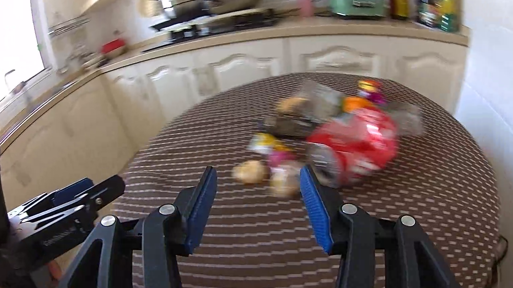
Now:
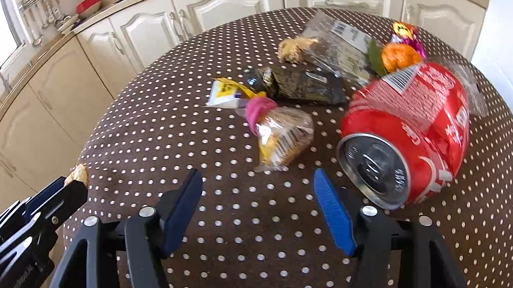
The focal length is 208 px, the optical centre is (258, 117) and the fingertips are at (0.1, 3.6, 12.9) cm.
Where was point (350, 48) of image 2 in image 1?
[326, 103]
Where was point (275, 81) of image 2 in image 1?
[274, 126]
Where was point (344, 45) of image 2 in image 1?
[323, 101]
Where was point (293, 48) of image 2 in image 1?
[290, 105]
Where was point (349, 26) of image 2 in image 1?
[329, 87]
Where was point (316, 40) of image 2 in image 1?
[305, 99]
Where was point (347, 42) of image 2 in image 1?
[325, 99]
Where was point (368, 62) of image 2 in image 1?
[337, 111]
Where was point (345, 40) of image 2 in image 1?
[324, 98]
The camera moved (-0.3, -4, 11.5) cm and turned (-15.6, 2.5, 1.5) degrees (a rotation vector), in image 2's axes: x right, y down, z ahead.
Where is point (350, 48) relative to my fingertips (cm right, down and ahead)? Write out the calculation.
Match in image 1: (326, 103)
Lens distortion: too large to triangulate
Estimated depth ≈ 19.8 cm
Right of the camera ≈ 9.8 cm
Down from the camera ≈ -7.4 cm
From the fingertips = (right, down, depth) - fingertips = (9.8, -7.4, 19.8) - (0.1, 3.6, 12.9) = (9.7, -11.0, 6.9) cm
Between the fingers? no
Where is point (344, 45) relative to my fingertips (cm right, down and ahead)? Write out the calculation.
Match in image 1: (323, 101)
Lens distortion: too large to triangulate
Estimated depth ≈ 19.9 cm
Right of the camera ≈ 9.1 cm
Down from the camera ≈ -7.7 cm
From the fingertips = (right, down, depth) - fingertips = (9.1, -7.7, 19.9) - (0.1, 3.6, 12.9) = (9.0, -11.3, 7.0) cm
Between the fingers? no
